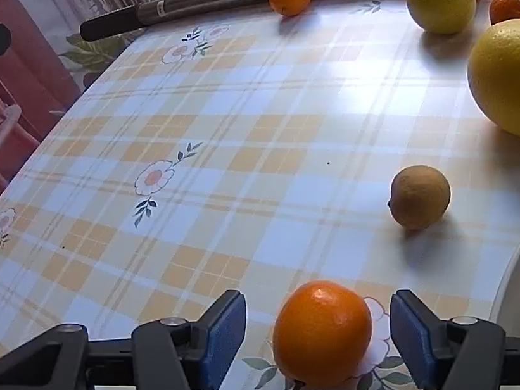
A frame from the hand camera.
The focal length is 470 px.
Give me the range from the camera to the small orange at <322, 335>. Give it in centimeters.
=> 15.5 centimeters.
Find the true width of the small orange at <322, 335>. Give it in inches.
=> 1.3 inches.
